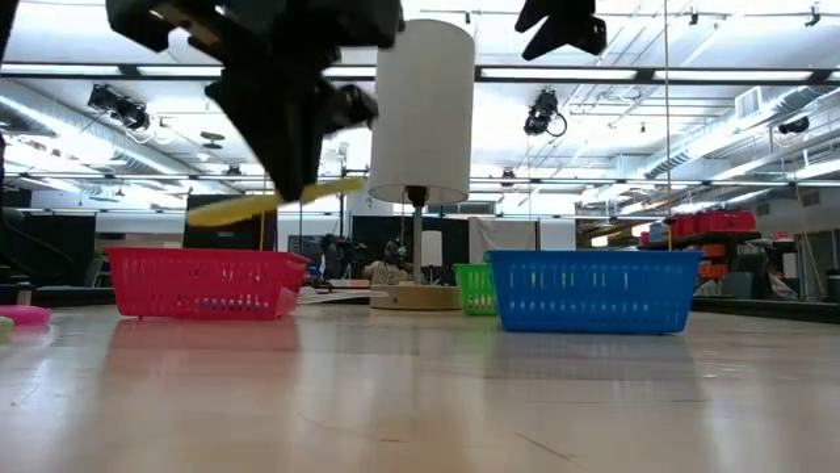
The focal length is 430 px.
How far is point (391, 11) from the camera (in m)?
0.260
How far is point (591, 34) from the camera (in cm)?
45.5
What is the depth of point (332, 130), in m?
0.362
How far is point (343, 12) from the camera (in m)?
0.244
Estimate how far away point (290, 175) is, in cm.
25.6
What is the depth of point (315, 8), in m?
0.241
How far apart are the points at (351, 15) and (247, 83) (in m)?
0.071
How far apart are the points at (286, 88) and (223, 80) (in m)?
0.035
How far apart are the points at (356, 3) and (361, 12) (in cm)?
1.0
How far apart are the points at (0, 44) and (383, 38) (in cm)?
37.3
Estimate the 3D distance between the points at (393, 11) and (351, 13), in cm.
3.0
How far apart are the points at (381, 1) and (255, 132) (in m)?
0.106
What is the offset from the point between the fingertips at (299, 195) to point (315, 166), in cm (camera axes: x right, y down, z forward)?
0.8, -1.9, 0.8
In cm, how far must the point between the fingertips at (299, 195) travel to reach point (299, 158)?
2.3
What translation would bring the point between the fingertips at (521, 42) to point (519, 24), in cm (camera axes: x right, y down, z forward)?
-0.7, -0.9, -2.0
